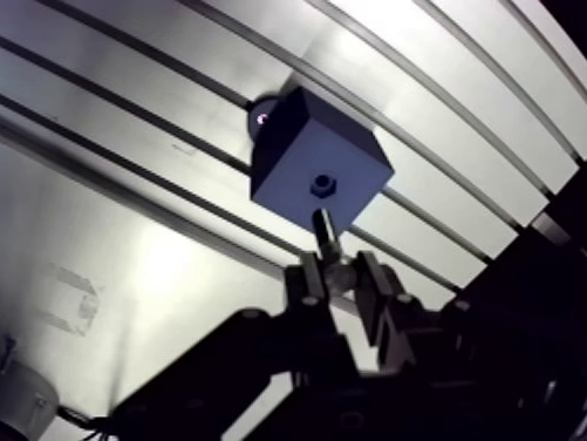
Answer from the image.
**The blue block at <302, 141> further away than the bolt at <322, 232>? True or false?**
True

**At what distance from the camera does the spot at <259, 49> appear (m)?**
0.323 meters, roughly.

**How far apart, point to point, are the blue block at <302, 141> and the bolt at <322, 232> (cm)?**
11.4 centimeters

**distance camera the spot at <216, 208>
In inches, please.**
About 16.1 inches from the camera.

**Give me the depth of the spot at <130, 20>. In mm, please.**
I'd say 299 millimeters.

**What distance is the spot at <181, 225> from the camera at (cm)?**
The spot at <181, 225> sits about 40.3 centimeters away.

